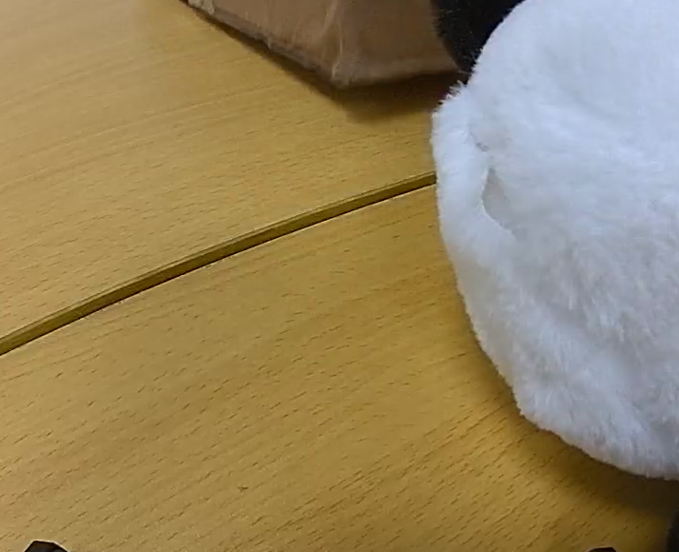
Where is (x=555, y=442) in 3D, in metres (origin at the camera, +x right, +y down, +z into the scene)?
(0.055, 0.040, 0.135)

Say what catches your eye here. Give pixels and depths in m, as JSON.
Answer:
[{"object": "wooden table", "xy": [125, 384], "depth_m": 0.140}]

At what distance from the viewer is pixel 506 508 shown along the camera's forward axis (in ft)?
0.40

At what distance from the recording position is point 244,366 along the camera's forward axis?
0.477 ft

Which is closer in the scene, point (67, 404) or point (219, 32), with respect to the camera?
point (67, 404)

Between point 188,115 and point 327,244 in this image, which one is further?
point 188,115

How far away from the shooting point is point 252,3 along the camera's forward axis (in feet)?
0.80

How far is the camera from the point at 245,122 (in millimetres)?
227

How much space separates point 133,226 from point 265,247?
0.04 meters

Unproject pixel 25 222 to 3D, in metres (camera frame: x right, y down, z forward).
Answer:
(-0.109, -0.022, 0.184)

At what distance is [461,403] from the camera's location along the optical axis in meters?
0.14

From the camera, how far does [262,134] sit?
221 mm

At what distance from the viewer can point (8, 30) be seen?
34.4 centimetres

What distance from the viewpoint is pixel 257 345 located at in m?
0.15

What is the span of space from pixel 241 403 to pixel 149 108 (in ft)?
0.51

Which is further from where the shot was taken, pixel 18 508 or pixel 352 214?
pixel 352 214

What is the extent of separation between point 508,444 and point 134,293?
110mm

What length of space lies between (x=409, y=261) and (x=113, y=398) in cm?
9.3
